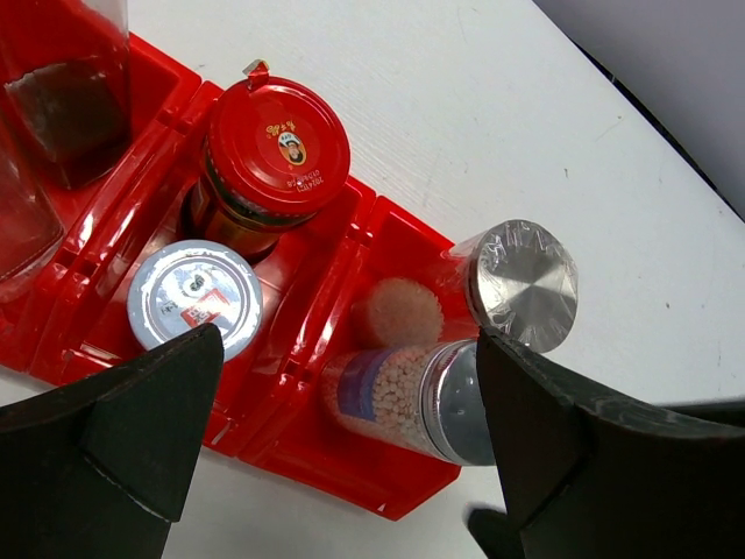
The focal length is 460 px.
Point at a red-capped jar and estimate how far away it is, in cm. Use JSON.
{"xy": [275, 163], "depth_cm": 19.9}
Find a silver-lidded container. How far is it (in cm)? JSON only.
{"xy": [192, 284], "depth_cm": 21.3}
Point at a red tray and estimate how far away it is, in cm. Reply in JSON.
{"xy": [270, 422], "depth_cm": 25.3}
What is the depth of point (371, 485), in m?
0.293
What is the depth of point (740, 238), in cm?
63.8
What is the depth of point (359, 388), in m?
0.268
